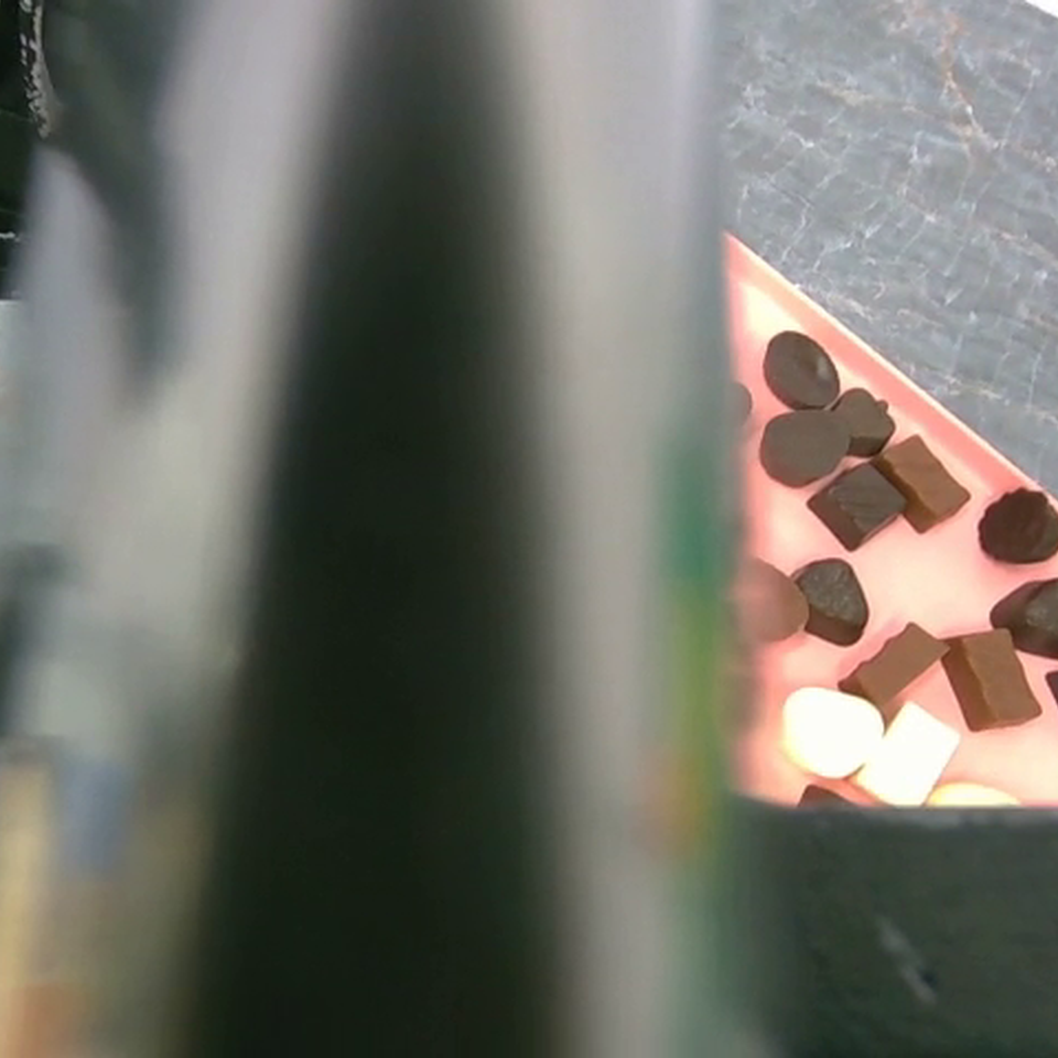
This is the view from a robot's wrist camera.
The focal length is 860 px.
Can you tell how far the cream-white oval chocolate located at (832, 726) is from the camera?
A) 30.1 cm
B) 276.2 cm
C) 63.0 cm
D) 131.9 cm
A)
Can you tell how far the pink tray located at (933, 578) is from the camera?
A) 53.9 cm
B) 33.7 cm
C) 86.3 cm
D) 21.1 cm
B)
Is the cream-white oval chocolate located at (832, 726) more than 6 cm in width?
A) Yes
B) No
B)
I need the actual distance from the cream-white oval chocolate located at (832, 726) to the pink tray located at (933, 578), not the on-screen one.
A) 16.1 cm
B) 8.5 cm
B)
